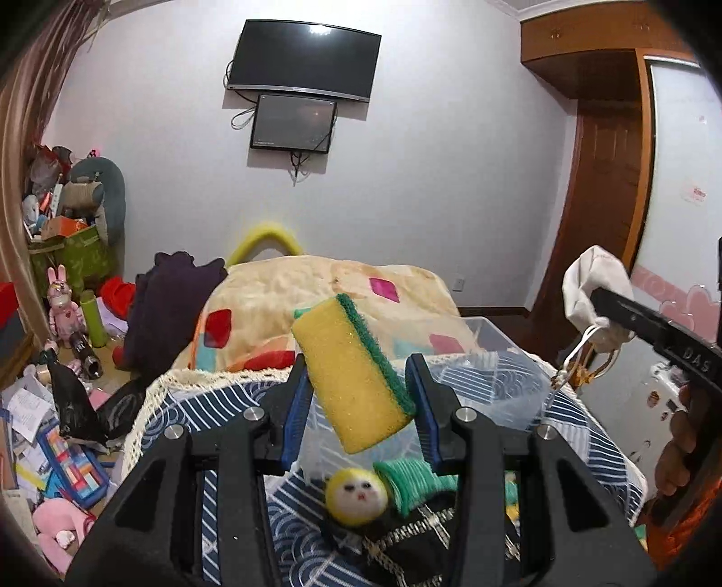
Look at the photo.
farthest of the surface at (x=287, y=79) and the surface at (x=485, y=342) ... the surface at (x=287, y=79)
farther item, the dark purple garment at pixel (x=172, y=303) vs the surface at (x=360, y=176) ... the surface at (x=360, y=176)
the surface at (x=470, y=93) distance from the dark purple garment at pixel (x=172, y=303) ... 1.842 m
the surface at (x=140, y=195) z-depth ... 1.083 m
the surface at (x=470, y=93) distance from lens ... 1.295 m
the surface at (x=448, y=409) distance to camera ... 0.080 m
